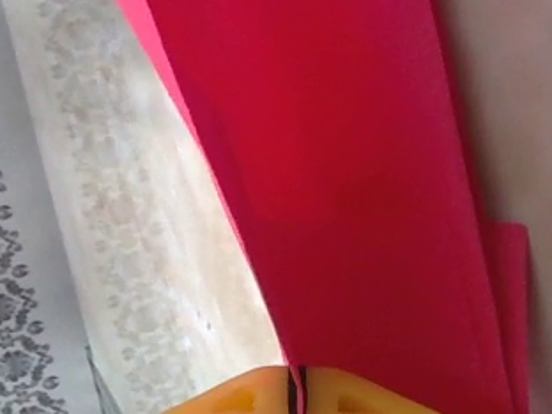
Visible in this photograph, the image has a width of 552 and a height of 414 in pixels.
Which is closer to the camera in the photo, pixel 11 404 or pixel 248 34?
pixel 248 34

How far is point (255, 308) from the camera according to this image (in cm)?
18.6

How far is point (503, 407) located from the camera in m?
0.087

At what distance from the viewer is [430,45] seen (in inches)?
3.34

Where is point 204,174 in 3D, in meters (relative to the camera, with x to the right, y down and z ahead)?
(-0.020, -0.009, 0.193)

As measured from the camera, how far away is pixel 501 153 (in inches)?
3.24

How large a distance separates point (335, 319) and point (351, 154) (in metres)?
0.023

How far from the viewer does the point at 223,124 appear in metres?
0.099

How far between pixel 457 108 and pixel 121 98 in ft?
0.655

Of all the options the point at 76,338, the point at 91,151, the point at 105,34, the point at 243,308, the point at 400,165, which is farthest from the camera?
the point at 76,338

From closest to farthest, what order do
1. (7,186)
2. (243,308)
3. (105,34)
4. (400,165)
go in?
(400,165) → (243,308) → (105,34) → (7,186)

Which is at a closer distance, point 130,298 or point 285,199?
point 285,199

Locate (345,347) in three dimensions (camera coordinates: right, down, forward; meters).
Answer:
(0.010, 0.019, 0.097)

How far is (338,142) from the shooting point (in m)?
0.093

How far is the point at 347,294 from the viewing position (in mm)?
96

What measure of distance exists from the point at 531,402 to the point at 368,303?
24 mm

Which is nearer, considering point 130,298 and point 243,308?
point 243,308

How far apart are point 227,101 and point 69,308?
2.116 feet

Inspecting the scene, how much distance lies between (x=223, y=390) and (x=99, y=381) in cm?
63.6

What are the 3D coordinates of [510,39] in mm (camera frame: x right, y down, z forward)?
(26, -19, 75)

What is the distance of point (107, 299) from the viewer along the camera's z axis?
47.3 centimetres

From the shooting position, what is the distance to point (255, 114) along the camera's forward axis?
0.320 feet

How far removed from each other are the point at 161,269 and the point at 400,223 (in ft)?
0.663
